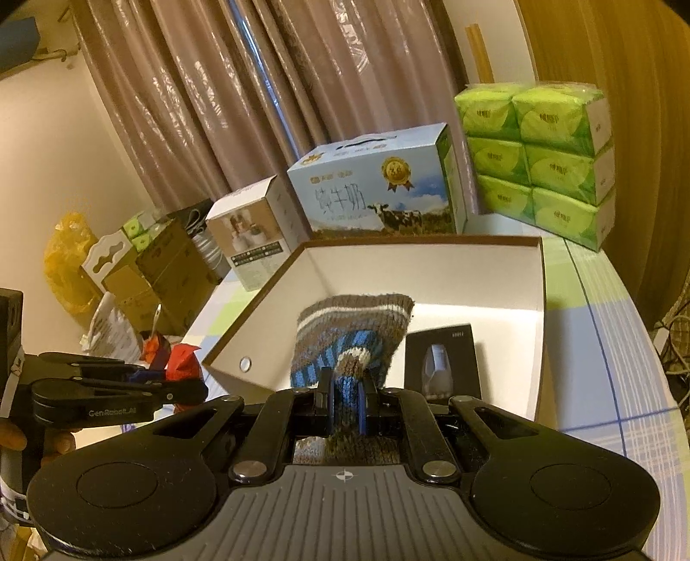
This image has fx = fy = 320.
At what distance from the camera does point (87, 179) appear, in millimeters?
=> 1319 mm or so.
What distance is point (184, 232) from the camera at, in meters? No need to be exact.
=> 1.34 m or so.
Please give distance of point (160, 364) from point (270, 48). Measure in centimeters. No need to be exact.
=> 133 cm
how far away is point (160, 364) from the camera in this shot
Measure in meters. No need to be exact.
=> 1.01 m.
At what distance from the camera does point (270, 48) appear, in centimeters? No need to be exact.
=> Around 104 cm.
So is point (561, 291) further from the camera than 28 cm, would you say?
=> Yes.
